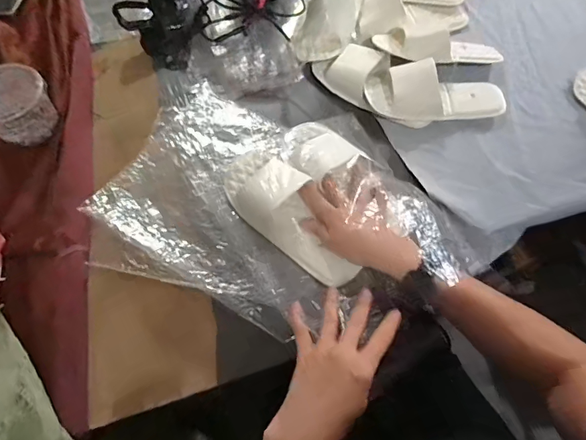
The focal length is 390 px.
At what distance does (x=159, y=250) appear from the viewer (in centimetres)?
54.3

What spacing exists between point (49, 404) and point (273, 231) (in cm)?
33.4

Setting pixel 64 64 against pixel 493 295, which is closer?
pixel 493 295

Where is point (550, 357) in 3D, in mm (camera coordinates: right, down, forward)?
(256, 137, 394)

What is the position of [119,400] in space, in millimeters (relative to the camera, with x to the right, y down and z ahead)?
(-203, 210, 460)

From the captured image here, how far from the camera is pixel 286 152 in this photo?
0.595 m

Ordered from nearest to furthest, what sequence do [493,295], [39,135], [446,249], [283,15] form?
[493,295]
[446,249]
[39,135]
[283,15]

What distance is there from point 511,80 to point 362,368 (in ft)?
1.886

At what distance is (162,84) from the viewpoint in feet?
2.252

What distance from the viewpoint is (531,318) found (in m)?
0.431

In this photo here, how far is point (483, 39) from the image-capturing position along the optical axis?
0.727m

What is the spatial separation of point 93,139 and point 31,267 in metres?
0.226

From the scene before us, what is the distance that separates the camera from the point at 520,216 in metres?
0.601

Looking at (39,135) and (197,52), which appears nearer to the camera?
(39,135)

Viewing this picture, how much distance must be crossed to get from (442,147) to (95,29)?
0.656 metres

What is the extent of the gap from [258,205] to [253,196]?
17 millimetres

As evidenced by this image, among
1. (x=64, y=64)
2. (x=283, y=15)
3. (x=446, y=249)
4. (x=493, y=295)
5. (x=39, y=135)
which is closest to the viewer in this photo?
(x=493, y=295)

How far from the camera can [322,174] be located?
1.831 feet

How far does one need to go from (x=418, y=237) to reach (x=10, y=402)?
50.4cm

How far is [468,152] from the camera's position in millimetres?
626

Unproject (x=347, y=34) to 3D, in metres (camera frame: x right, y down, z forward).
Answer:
(0.096, -0.325, 0.691)

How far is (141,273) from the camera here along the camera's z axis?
523 mm

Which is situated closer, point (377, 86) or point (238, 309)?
point (238, 309)
